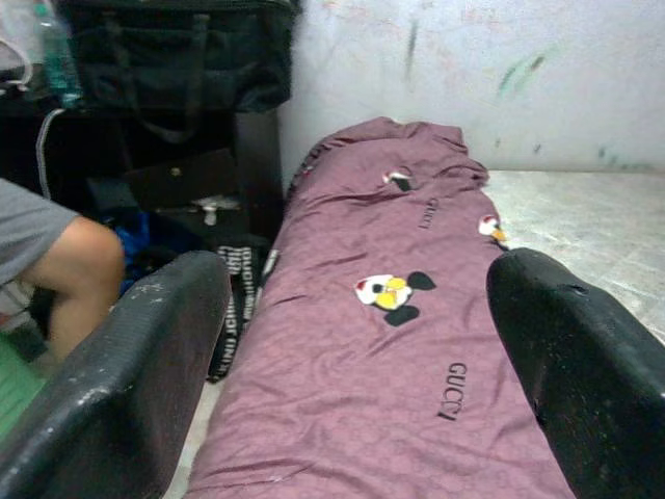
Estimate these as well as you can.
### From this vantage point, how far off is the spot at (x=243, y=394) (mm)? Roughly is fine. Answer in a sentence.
Its depth is about 534 millimetres.

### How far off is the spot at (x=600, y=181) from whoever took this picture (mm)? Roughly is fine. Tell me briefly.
Roughly 1174 millimetres from the viewpoint.

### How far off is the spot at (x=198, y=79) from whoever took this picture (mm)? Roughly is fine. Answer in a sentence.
It's 852 millimetres away.

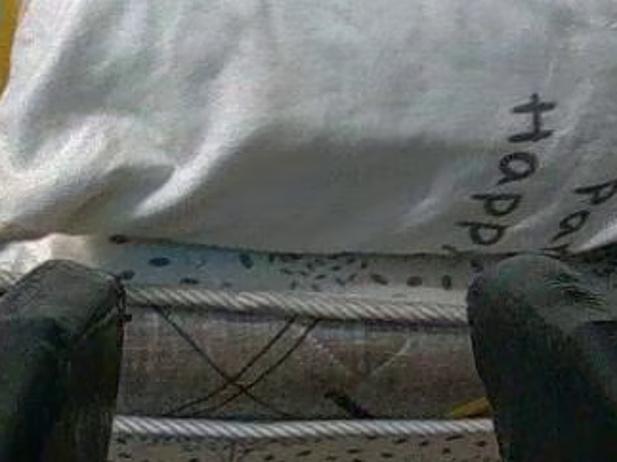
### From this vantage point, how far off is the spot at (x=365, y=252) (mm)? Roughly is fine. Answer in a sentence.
Its depth is about 335 millimetres.

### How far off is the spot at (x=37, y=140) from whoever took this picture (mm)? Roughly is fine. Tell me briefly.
Roughly 282 millimetres from the viewpoint.

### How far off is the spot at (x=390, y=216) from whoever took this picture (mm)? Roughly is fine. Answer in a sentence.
It's 320 millimetres away.

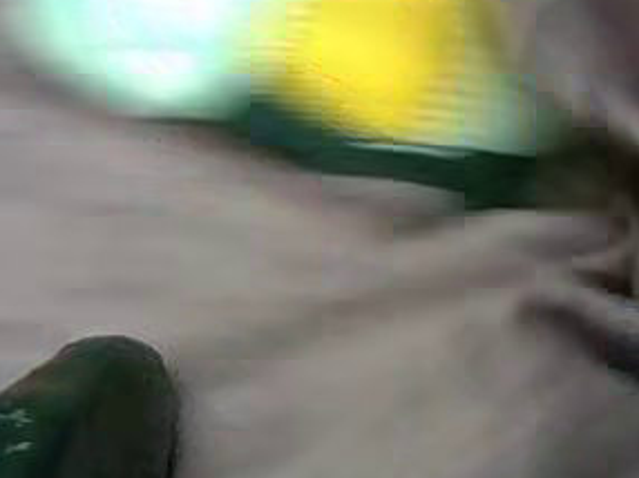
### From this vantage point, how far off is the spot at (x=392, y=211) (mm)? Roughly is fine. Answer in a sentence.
Its depth is about 109 millimetres.

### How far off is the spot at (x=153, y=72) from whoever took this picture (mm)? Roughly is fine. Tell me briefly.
Roughly 128 millimetres from the viewpoint.

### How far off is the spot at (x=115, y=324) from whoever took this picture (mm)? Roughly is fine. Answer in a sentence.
It's 113 millimetres away.

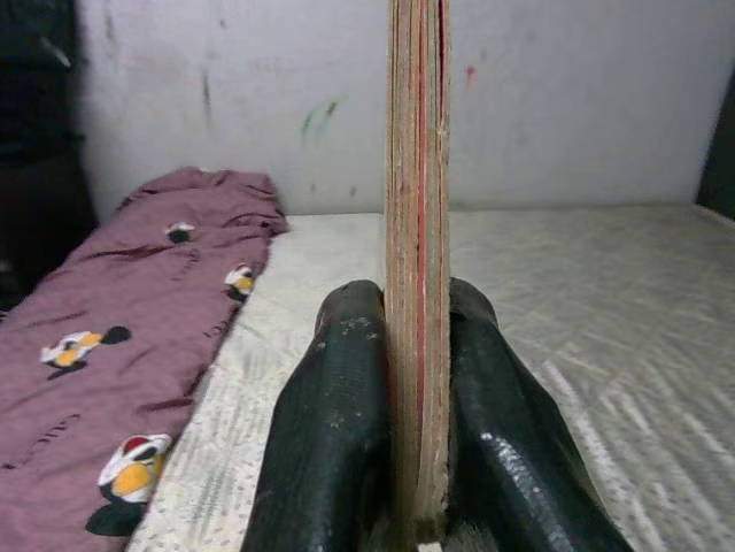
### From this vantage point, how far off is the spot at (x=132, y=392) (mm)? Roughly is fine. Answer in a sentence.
Its depth is about 658 millimetres.

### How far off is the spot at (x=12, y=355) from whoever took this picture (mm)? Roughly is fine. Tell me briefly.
Roughly 770 millimetres from the viewpoint.

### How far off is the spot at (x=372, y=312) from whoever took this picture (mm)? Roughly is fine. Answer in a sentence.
It's 75 millimetres away.

